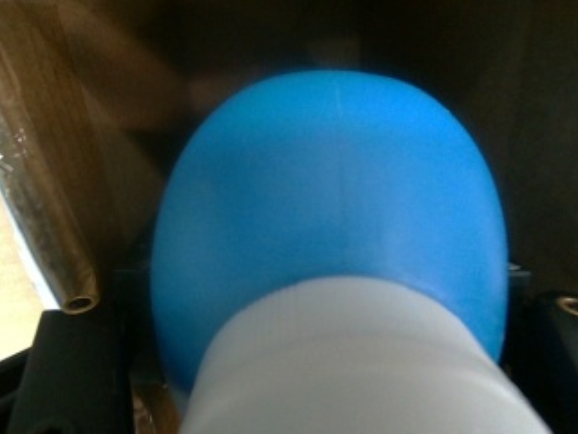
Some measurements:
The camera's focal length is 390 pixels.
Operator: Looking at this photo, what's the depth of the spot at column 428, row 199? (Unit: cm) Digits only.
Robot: 7.2
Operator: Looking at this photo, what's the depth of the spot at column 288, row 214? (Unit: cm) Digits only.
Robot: 6.9
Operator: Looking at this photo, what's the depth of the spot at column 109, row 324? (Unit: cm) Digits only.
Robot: 6.7
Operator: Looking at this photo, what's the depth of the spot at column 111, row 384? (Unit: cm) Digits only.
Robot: 5.6
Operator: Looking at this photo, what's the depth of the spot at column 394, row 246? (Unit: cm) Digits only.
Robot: 6.9
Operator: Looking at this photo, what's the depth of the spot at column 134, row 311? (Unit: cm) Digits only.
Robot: 8.0
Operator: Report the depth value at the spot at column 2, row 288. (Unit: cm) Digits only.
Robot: 24.8
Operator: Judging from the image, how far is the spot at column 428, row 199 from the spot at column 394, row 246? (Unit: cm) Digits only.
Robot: 1.1
